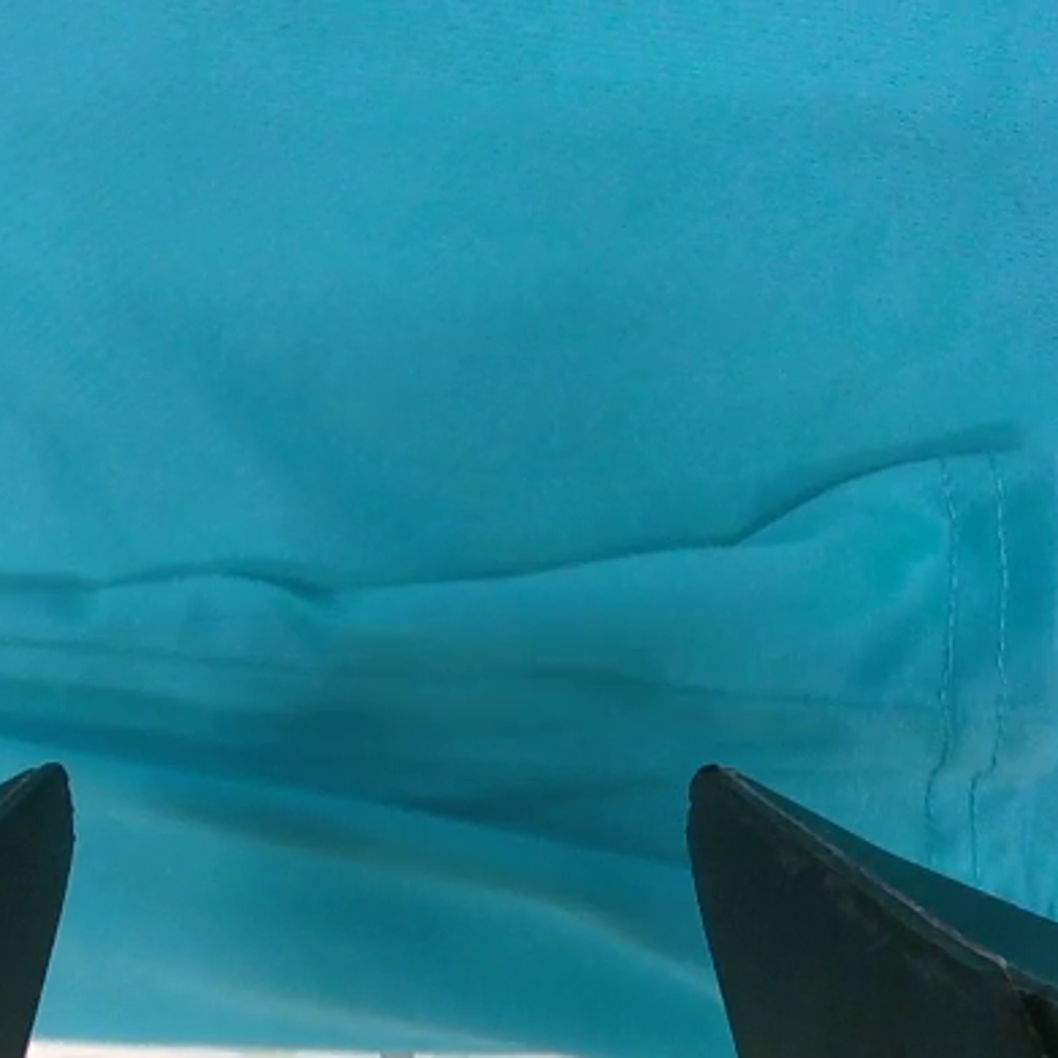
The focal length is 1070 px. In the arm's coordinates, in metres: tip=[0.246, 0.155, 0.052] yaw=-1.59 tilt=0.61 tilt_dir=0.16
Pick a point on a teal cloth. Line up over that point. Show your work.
Teal cloth: at (394, 432)
Going straight down, the gripper lands at: (409, 704)
Gap right in the image ≈ -0.002 m
Gap up in the image ≈ 0.048 m
Image right, in the arm's axes = (cos(yaw), sin(yaw)) = (cos(-1.59), sin(-1.59)) = (-0.019, -1.000)
Image up, in the arm's axes = (-sin(yaw), cos(yaw)) = (1.000, -0.019)
Move = gap right × image right + gap up × image up = -0.002 × (-0.019, -1.000) + 0.048 × (1.000, -0.019) = (0.048, 0.001) m
Goal = tip + move = (0.246, 0.155) + (0.048, 0.001) = (0.294, 0.156) m
Length of the move = √(0.048² + 0.001²) = 0.048 m
Lined up already (within 0.02 m)? 0.048 ≥ 0.02, so no
